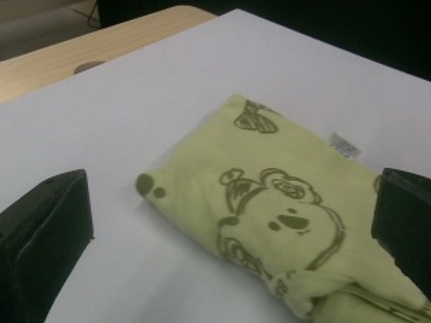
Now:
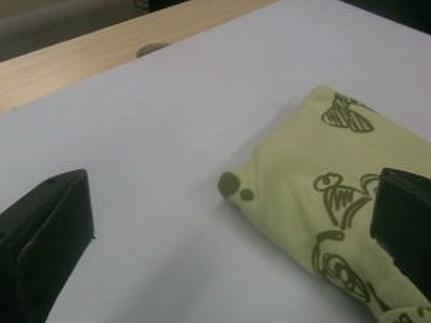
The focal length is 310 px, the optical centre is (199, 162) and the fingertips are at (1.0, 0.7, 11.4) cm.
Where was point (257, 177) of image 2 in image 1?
[170, 177]
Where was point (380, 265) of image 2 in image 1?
[264, 241]
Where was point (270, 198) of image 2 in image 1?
[180, 194]
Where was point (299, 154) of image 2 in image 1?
[208, 154]
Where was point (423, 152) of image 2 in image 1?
[318, 148]
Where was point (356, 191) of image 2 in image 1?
[253, 182]
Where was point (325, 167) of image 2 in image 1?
[230, 164]
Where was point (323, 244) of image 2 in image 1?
[222, 229]
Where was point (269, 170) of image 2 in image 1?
[181, 169]
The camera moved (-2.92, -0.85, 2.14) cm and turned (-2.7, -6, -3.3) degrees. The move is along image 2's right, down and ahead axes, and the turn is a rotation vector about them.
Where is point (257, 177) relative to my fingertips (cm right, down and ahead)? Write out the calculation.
Match in image 1: (170, 177)
Lens distortion: small
Corrected for the turn = (170, 177) rotated by (2.7, 6, 3.3) degrees = (202, 162)
Parallax in x = 202 − 257 = -55 px
Pixels from centre = 202 − 199 = 3 px
Depth = (focal length × move right − pixels from centre × move ahead) / parallax = (310 × (-2.92) − 3 × 2.14) / (-55) = (-905.2 − 6.42) / (-55) = -911.62 / (-55) = 16.6 cm
Right of the camera = (x − centre x) × depth / focal length = (257 − 199) × 16.6 / 310 = 3.1 cm
Down from the camera = (y − centre y) × depth / focal length = (177 − 162) × 16.6 / 310 = 0.8 cm
From the fingertips = (right, down, depth) − fingertips = (3.1, 0.8, 16.6) − (1.0, 0.7, 11.4) = (2.1, 0.1, 5.2) cm
If I closed now, would that point be between the fingertips? no
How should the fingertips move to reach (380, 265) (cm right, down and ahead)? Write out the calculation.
Match in image 1: (264, 241)
Lens distortion: small
Corrected for the turn = (264, 241) rotated by (2.7, 6, 3.3) degrees = (293, 232)
Parallax in x = 293 − 380 = -87 px
Pixels from centre = 293 − 199 = 94 px
Depth = (focal length × move right − pixels from centre × move ahead) / parallax = (310 × (-2.92) − 94 × 2.14) / (-87) = (-905.2 − 201.16) / (-87) = -1106.36 / (-87) = 12.7 cm
Right of the camera = (x − centre x) × depth / focal length = (380 − 199) × 12.7 / 310 = 7.4 cm
Down from the camera = (y − centre y) × depth / focal length = (265 − 162) × 12.7 / 310 = 4.2 cm
From the fingertips = (right, down, depth) − fingertips = (7.4, 4.2, 12.7) − (1.0, 0.7, 11.4) = (6.4, 3.5, 1.3) cm
If I closed now, would that point be between the fingertips? no
